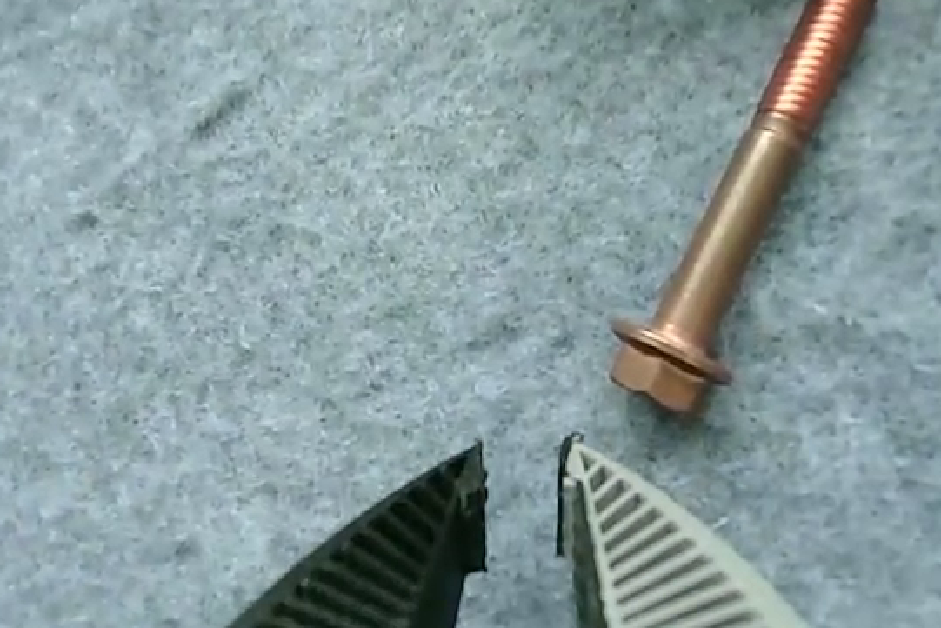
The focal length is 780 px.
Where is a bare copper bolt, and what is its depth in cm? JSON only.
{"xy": [663, 362], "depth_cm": 11.8}
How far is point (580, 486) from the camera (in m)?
0.116
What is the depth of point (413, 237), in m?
0.146
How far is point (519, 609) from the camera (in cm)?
13.9
